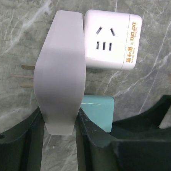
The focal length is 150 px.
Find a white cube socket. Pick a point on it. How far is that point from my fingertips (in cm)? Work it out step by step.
Where the fingertips would meet: at (61, 110), depth ~ 14.9 cm
White cube socket: at (112, 40), depth ~ 14.8 cm
Ahead = object depth - fingertip depth = 14.8 - 14.9 = -0.1 cm
Right of the fingertips ~ 5.0 cm
Down from the fingertips ~ -7.0 cm
Total distance = sqrt(ahead**2 + right**2 + down**2) = sqrt((-0.1)**2 + 5.0**2 + (-7.0)**2) = 8.6 cm
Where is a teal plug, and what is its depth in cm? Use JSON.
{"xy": [98, 112], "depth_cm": 16.3}
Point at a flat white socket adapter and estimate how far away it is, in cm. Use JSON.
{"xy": [60, 72], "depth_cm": 9.3}
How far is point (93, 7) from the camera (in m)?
0.21
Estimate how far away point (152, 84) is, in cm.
30.1
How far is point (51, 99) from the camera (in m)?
0.10
